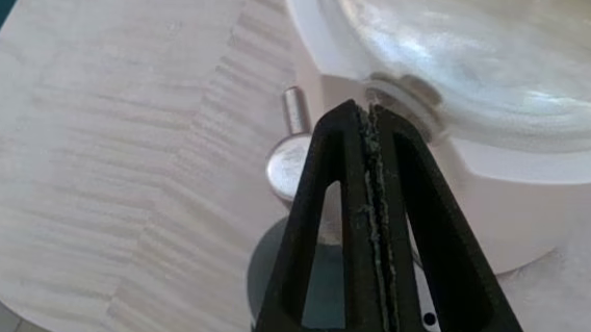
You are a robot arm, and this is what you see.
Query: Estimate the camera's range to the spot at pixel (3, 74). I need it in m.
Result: 0.531 meters
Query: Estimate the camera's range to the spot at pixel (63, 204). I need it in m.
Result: 0.495 meters
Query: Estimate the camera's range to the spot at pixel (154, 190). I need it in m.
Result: 0.494 meters
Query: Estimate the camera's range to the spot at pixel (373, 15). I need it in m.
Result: 0.227 meters
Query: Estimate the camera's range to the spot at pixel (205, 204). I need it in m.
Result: 0.489 meters
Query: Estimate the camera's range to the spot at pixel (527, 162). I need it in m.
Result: 0.236 meters
